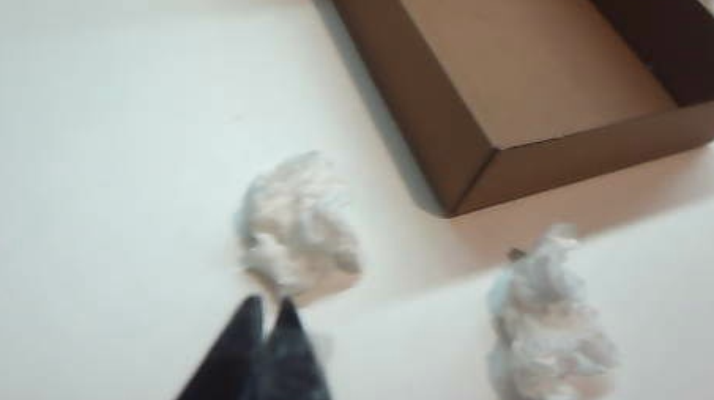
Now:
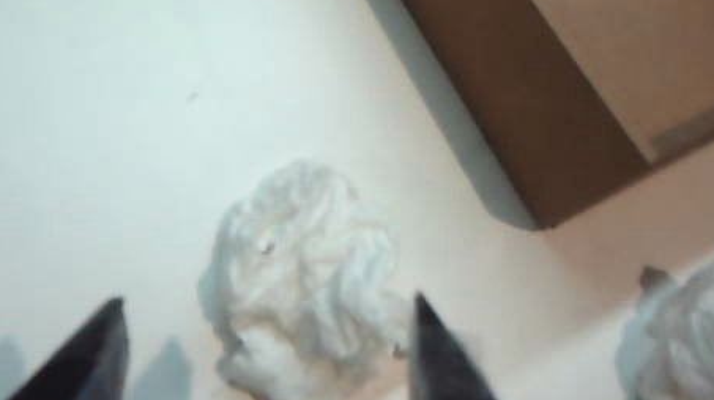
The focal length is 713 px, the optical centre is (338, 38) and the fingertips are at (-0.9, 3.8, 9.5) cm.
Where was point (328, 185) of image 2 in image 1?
[314, 160]
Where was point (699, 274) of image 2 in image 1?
[538, 241]
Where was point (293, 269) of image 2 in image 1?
[290, 200]
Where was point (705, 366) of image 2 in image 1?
[531, 282]
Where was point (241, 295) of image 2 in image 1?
[258, 209]
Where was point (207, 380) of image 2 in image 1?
[232, 266]
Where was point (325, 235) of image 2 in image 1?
[311, 184]
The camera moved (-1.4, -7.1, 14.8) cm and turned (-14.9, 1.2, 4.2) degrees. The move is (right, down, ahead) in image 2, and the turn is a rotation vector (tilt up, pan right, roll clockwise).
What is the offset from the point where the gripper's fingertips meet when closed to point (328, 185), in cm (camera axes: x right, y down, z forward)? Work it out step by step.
In image 1: (314, 160)
Lens distortion: small
Without the rotation = (314, 160) rotated by (14.9, -1.2, -4.2) degrees = (301, -25)
Shift in y = -25 − 185 = -210 px
Pixels from centre = -25 − 38 = -63 px
Depth = (focal length × move down − pixels from centre × move ahead) / shift = (713 × (-7.1) − (-63) × 14.8) / (-210) = (-5062.3 − (-932.4)) / (-210) = -4129.9 / (-210) = 19.7 cm
Right of the camera = (x − centre x) × depth / focal length = (328 − 338) × 19.7 / 713 = -0.3 cm
Down from the camera = (y − centre y) × depth / focal length = (185 − 38) × 19.7 / 713 = 4.1 cm
Offset = (right, down, depth) − fingertips = (-0.3, 4.1, 19.7) − (-0.9, 3.8, 9.5) = (0.6, 0.3, 10.2) cm
Between the fingers? no
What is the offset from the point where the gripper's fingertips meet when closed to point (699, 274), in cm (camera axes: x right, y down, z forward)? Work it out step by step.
In image 1: (538, 241)
Lens distortion: small
Without the rotation = (538, 241) rotated by (14.9, -1.2, -4.2) degrees = (522, 36)
Shift in y = 36 − 274 = -238 px
Pixels from centre = 36 − 38 = -2 px
Depth = (focal length × move down − pixels from centre × move ahead) / shift = (713 × (-7.1) − (-2) × 14.8) / (-238) = (-5062.3 − (-29.6)) / (-238) = -5032.7 / (-238) = 21.1 cm
Right of the camera = (x − centre x) × depth / focal length = (699 − 338) × 21.1 / 713 = 10.7 cm
Down from the camera = (y − centre y) × depth / focal length = (274 − 38) × 21.1 / 713 = 7.0 cm
Offset = (right, down, depth) − fingertips = (10.7, 7.0, 21.1) − (-0.9, 3.8, 9.5) = (11.6, 3.2, 11.6) cm
Between the fingers? no
